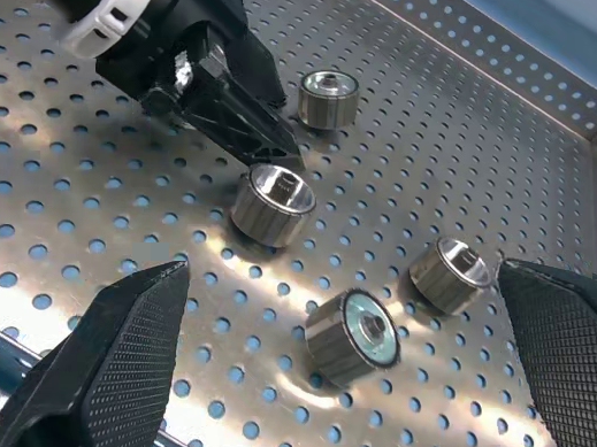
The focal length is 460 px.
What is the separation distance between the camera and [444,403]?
0.213 meters

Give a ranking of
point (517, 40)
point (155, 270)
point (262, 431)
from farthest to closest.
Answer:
1. point (517, 40)
2. point (262, 431)
3. point (155, 270)

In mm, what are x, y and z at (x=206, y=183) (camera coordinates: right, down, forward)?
(-46, -20, 227)

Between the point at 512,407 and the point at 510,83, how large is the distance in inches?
11.98

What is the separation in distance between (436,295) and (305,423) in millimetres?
93

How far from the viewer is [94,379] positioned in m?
0.061

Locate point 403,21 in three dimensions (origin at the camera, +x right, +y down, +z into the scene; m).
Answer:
(0.095, -0.184, 0.415)

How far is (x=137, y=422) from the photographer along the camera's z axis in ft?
0.241

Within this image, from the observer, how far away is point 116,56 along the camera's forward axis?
0.179 metres

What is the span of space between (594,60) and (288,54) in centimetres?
41.0

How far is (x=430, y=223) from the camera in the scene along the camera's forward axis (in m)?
0.278

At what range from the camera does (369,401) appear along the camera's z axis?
0.197 metres

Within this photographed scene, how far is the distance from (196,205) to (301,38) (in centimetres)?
18.3

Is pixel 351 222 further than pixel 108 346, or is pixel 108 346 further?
pixel 351 222

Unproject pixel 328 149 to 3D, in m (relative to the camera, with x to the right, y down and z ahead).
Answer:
(0.018, -0.045, 0.279)

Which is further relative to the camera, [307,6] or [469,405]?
[307,6]

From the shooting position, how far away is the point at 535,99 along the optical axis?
0.418m

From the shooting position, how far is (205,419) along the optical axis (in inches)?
6.50

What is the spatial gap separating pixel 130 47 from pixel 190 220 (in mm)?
77

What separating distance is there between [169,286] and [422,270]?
0.165 metres

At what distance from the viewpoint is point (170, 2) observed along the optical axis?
0.168 m

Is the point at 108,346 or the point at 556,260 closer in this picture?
the point at 108,346

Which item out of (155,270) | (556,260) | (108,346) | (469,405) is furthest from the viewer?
(556,260)
